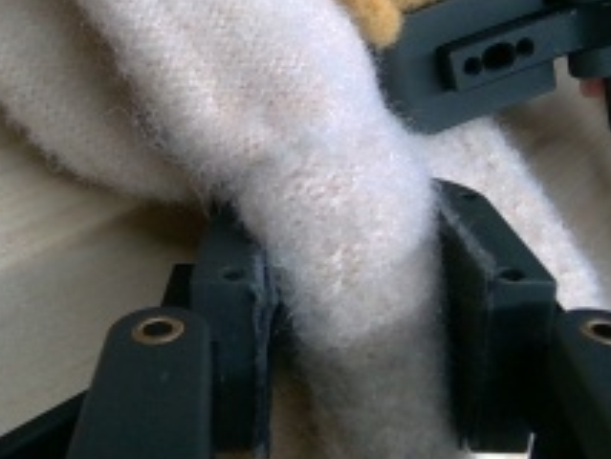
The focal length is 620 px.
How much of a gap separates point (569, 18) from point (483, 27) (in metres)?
0.024

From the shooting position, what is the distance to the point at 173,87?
3.10 inches

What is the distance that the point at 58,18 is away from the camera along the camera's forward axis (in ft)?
0.272

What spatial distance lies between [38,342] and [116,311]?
13 mm

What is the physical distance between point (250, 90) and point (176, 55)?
0.41 inches

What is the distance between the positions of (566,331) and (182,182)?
0.056 metres

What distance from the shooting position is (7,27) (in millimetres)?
88

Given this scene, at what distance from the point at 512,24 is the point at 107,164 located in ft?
0.235

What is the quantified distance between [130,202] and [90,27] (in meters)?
0.029

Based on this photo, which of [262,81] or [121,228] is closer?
[262,81]

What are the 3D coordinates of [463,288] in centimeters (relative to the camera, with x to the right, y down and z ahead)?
(2.0, 0.7, 8.0)

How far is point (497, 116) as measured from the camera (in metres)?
0.178

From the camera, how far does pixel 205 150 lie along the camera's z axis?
0.082m

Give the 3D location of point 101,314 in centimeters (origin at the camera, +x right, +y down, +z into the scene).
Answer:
(-3.3, 1.4, 10.0)

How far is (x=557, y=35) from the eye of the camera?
4.40 inches

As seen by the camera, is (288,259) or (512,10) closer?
(288,259)

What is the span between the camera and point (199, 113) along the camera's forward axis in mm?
80

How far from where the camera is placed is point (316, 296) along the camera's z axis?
0.080 m

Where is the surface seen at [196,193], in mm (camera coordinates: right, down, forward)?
(-16, -5, 93)

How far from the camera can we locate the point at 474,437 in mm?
81
